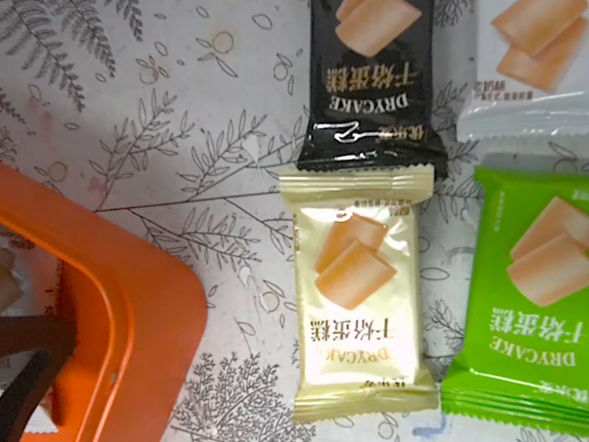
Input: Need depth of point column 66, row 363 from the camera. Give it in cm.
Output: I'd say 23.2 centimetres.
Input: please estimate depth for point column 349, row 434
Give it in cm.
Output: Looks like 20.8 centimetres.
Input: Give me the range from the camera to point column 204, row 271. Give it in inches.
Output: Estimated at 9.0 inches.
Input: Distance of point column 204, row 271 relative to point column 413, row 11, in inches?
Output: Roughly 4.7 inches.
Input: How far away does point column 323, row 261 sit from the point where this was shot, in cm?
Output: Somewhere near 19.7 centimetres.
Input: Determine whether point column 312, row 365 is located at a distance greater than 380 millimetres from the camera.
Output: no
